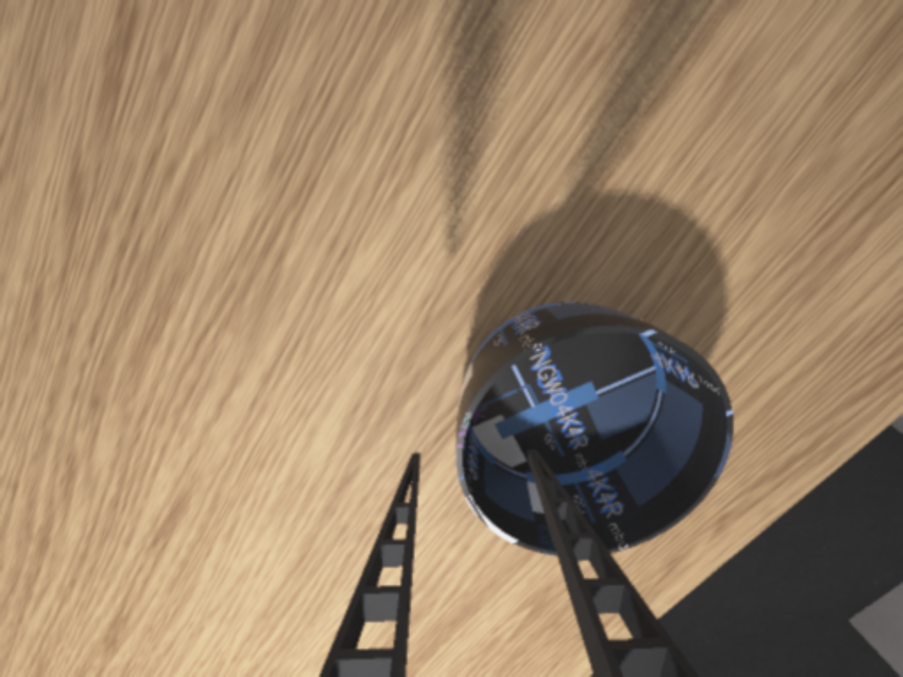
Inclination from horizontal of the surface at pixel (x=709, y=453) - 89°
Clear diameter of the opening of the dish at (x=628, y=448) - 11 centimeters
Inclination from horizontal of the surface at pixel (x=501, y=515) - 88°
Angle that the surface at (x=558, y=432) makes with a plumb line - 90°
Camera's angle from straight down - 21°
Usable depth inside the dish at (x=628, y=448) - 5 centimeters
